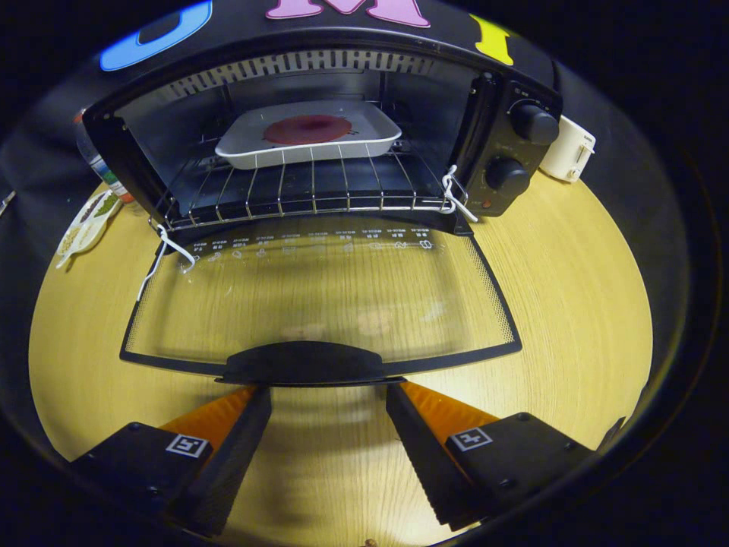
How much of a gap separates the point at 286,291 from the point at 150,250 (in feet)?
0.53

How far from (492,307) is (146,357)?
27.6 centimetres

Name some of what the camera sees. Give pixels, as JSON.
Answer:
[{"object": "glass door", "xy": [321, 304]}, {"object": "door handle", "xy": [310, 363]}, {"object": "round dark-red food", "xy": [307, 129]}, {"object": "wooden table", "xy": [579, 304]}, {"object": "wire rack", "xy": [306, 194]}]

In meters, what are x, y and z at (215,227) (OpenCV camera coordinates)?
(-0.128, -0.047, 0.181)

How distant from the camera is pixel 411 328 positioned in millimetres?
163

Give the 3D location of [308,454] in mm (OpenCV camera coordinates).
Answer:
(-28, 126, 105)

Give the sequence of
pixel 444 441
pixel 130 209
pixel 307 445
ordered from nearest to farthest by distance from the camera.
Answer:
pixel 444 441 < pixel 307 445 < pixel 130 209

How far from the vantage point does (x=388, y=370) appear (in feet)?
0.43

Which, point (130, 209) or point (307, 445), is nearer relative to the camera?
point (307, 445)

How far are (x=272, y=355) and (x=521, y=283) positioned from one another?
22.2 cm

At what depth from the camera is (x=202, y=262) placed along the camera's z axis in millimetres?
173

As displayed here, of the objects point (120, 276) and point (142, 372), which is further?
point (120, 276)

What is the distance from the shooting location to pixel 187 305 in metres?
0.15

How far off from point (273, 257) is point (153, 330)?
124 millimetres

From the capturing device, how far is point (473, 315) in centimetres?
17.4

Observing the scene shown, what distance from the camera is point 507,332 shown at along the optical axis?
0.542ft

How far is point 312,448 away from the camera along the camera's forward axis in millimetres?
108

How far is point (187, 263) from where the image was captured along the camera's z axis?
0.560 ft
